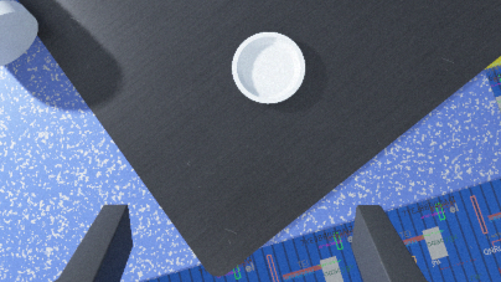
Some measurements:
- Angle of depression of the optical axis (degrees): 86
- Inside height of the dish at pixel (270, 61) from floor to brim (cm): 0.8
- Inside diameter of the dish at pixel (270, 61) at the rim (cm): 5.8
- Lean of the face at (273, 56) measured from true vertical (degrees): 90
